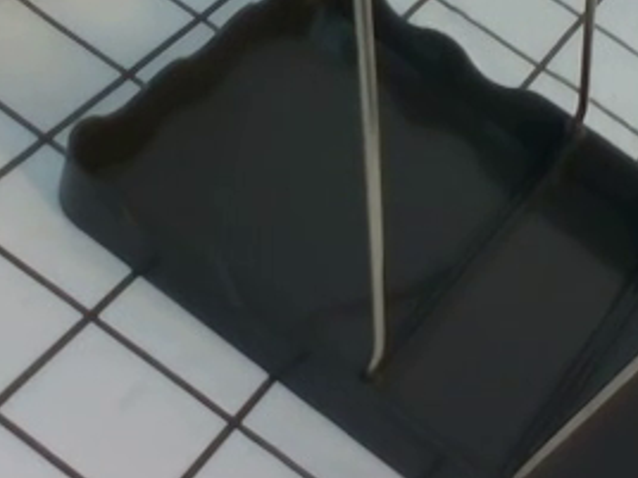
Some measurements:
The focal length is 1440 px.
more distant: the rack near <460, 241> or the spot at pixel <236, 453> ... the rack near <460, 241>
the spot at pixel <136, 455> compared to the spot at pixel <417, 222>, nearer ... the spot at pixel <136, 455>
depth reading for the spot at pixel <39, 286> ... 0.40 metres
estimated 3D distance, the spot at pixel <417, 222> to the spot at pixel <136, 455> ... 0.13 metres
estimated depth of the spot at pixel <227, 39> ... 0.47 metres
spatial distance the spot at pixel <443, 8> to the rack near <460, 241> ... 0.11 metres
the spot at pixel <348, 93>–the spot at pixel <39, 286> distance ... 0.14 metres
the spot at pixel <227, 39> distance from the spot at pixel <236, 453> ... 0.15 metres
